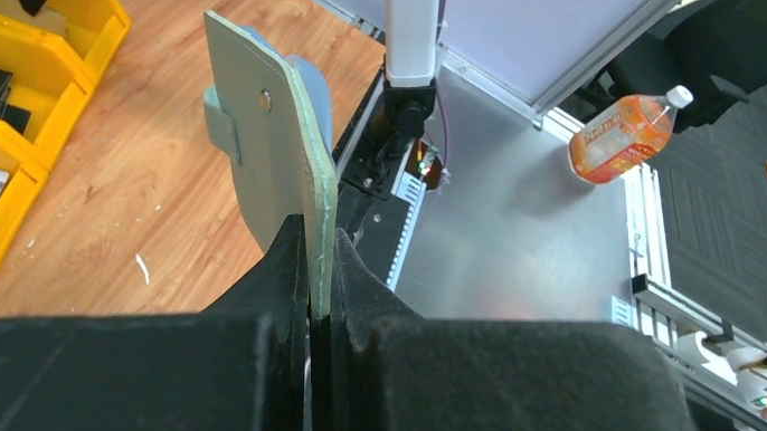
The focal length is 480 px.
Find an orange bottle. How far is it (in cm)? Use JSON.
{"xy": [626, 134], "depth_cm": 75.9}
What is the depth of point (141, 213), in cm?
51.9
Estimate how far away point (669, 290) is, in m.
0.74
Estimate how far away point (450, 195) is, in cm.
71.1
